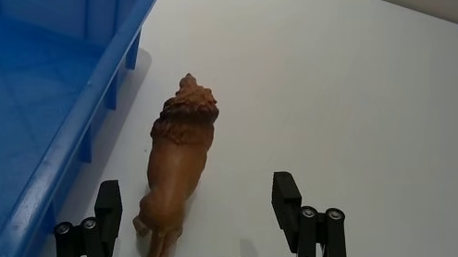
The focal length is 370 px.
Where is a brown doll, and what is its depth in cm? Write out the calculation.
Pixel: (178, 149)
Edge pixels: (147, 169), (196, 184)
Size in pixels = sqrt((196 - 147)^2 + (184 - 169)^2) = 51 px
Actual size ≈ 2.6 cm
Distance from the camera = focal length * actual size / size in pixels = 370 * 2.6 / 51 = 18.9 cm
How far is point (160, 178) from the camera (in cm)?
17.9
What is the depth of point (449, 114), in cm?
36.1
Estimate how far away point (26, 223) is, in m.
0.13
